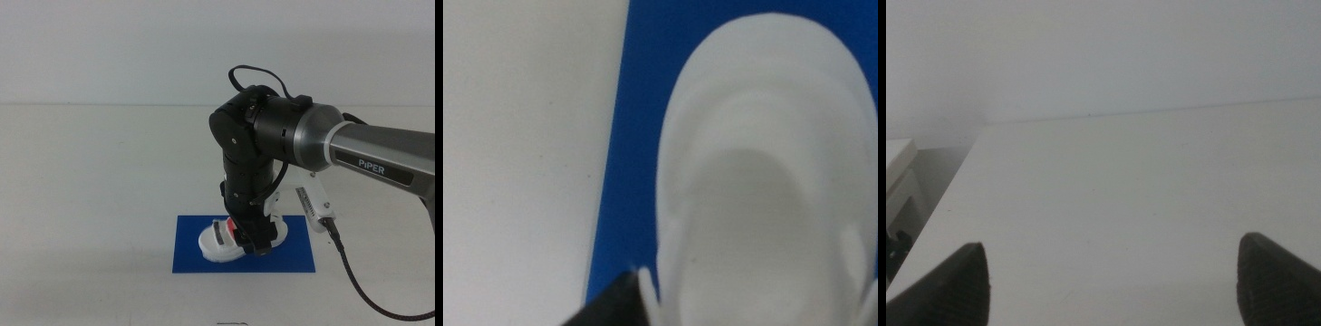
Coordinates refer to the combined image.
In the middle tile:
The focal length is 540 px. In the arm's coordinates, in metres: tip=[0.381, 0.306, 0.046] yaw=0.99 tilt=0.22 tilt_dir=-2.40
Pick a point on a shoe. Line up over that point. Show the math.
Shoe: at (767, 195)
Where the gripper would land: (780, 271)
Gap right in the image ~ -0.005 m
Gap up in the image ~ 0.017 m
Image right, in the arm's axes = (cos(yaw), sin(yaw)) = (cos(0.99), sin(0.99)) = (0.549, 0.836)
Image up, in the arm's axes = (-sin(yaw), cos(yaw)) = (-0.836, 0.549)
Move = gap right * image right + gap up * image up = -0.005 * (0.549, 0.836) + 0.017 * (-0.836, 0.549) = (-0.017, 0.005) m
New position = tip + move = (0.381, 0.306) + (-0.017, 0.005) = (0.364, 0.311) m
Length of the move = sqrt((-0.017)**2 + 0.005**2) = 0.018 m
Lined up already (within 0.02 m)? 0.018 < 0.02, so yes
